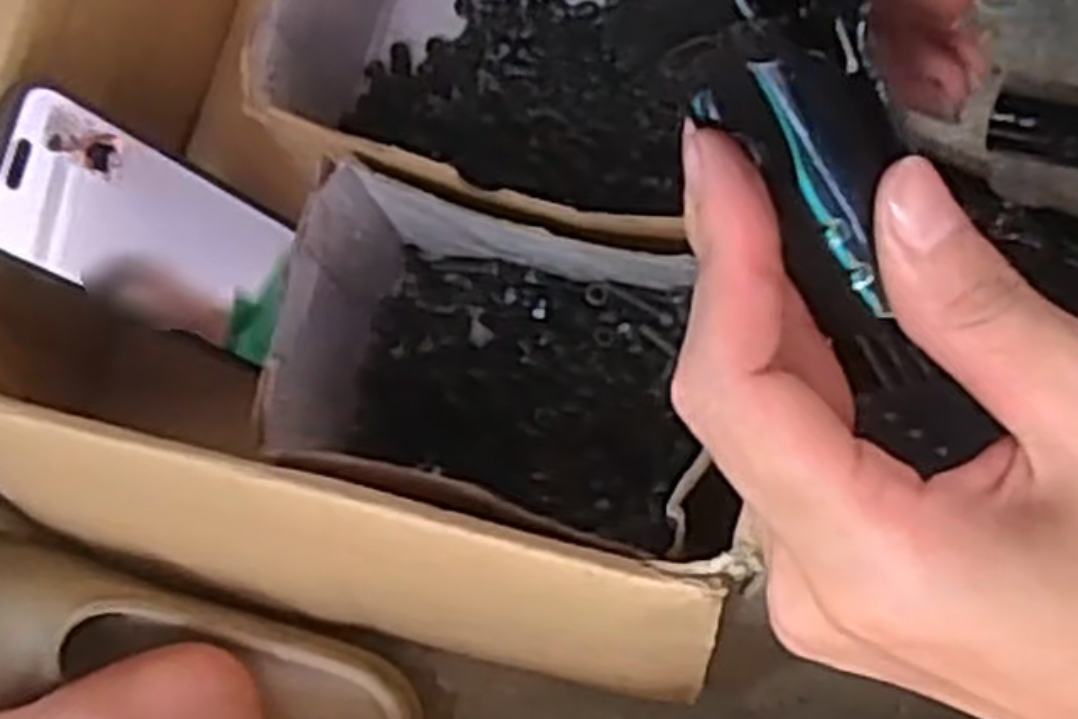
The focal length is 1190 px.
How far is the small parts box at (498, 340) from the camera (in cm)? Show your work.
Opposite edges: (260, 374), (738, 506)
Physical size ≈ 21.0 cm
Apparent size = √((738 - 260)² + (506 - 374)²) = 496 px
Distance from the camera = focal length · physical size / apparent size = 1190 · 21.0 / 496 = 50.4 cm
